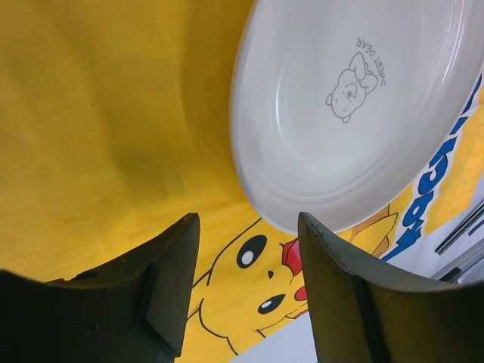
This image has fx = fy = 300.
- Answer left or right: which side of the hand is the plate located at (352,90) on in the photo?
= right
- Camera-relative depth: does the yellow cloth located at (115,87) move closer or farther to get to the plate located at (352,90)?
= farther
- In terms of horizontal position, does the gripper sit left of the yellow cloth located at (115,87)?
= no
